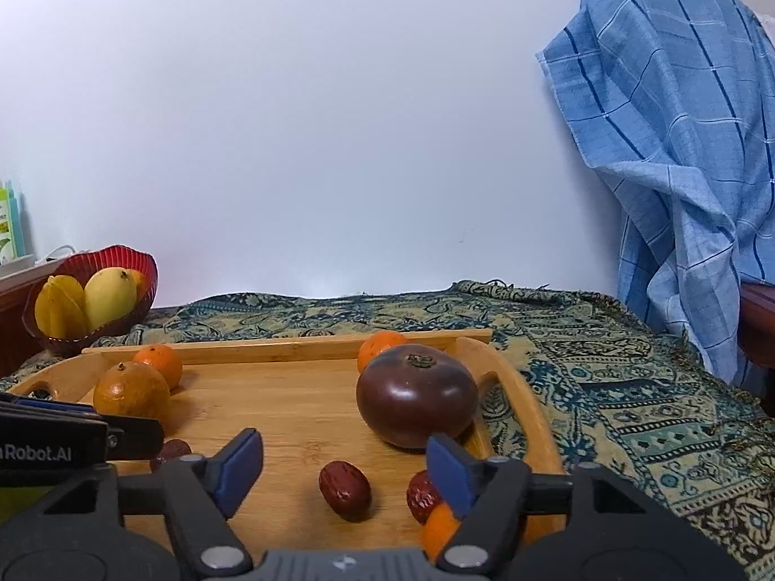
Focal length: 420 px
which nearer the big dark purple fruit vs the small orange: The small orange
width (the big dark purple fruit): 7 cm
